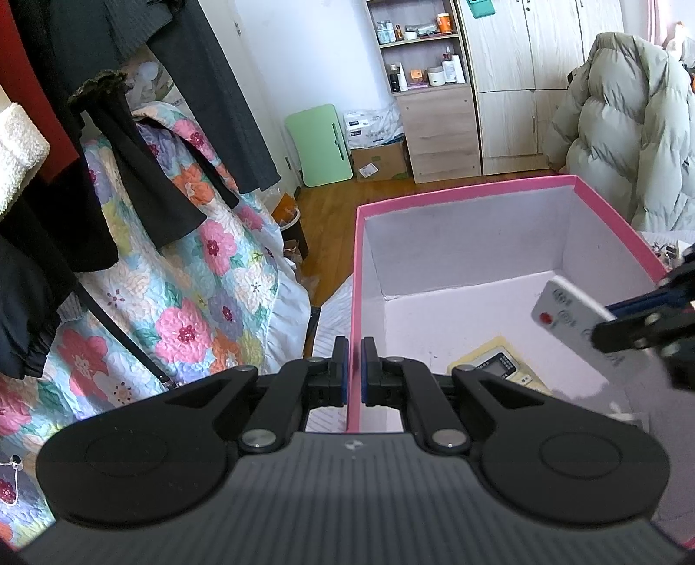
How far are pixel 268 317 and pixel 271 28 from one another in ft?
6.259

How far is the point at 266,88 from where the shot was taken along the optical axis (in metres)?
1.988

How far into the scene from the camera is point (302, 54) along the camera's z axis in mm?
1808

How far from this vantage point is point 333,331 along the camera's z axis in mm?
309

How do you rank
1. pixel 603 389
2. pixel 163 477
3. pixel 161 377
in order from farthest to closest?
pixel 161 377
pixel 603 389
pixel 163 477

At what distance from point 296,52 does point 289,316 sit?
176.8 cm

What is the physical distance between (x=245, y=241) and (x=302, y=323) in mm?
361

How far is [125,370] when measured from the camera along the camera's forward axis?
54.9 cm

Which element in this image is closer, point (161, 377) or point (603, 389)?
point (603, 389)

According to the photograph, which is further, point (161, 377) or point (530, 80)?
point (530, 80)

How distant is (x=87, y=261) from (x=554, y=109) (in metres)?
2.207

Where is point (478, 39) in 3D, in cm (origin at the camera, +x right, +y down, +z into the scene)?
(69.8, -125.1, 133.7)

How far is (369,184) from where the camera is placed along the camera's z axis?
2.198m

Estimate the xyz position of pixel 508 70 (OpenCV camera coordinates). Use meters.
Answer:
(0.891, -1.121, 1.416)

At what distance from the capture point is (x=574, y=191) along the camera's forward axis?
233 millimetres

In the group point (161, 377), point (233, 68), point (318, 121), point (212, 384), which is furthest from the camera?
point (318, 121)

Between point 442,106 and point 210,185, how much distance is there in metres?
1.410

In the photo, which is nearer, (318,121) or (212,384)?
(212,384)

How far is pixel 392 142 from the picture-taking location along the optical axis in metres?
1.983

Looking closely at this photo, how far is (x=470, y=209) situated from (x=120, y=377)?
0.722m

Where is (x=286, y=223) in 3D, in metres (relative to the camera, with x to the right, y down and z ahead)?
(-0.311, -0.220, 1.544)

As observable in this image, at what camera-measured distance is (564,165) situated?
1.070m

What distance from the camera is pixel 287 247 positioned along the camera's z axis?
1.570 meters
